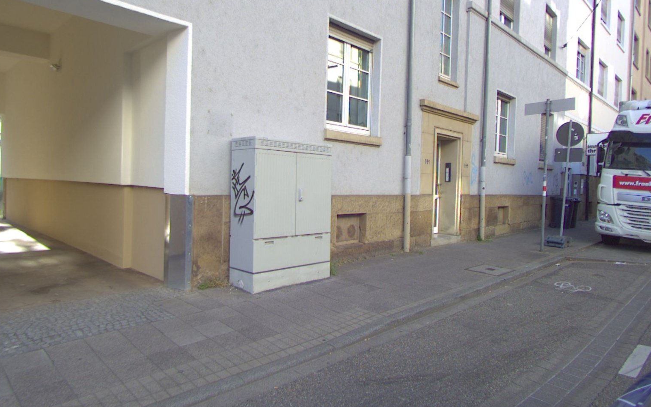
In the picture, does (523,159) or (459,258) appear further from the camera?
(523,159)

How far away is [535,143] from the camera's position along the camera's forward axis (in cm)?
1400

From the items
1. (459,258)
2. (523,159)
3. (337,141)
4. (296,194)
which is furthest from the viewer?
(523,159)

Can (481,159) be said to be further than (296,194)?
Yes

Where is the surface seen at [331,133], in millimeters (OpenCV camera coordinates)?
(91, -1069, 6733)

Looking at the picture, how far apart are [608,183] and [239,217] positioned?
1027cm

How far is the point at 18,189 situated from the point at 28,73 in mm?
3091

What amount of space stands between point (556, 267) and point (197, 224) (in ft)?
21.6

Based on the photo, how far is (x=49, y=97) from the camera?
8.46 m

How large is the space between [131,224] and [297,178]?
267 centimetres

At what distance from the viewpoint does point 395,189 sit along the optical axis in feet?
27.1

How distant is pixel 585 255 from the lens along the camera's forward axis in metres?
9.37

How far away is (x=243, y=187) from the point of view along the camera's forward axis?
5373 millimetres

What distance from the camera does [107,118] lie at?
6.31 m

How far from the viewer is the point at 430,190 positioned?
928 centimetres

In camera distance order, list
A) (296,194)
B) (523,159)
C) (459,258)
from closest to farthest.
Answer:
(296,194) → (459,258) → (523,159)

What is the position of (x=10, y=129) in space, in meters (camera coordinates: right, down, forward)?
(-8.75, -1.96, 11.07)

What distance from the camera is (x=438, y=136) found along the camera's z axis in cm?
939

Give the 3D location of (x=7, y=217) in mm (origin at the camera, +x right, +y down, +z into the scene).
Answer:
(-9360, 417, 11808)

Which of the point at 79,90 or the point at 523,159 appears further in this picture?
the point at 523,159

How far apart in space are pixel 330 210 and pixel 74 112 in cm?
500

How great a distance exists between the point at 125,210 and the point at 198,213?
5.84ft

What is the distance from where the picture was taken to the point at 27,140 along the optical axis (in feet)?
32.2
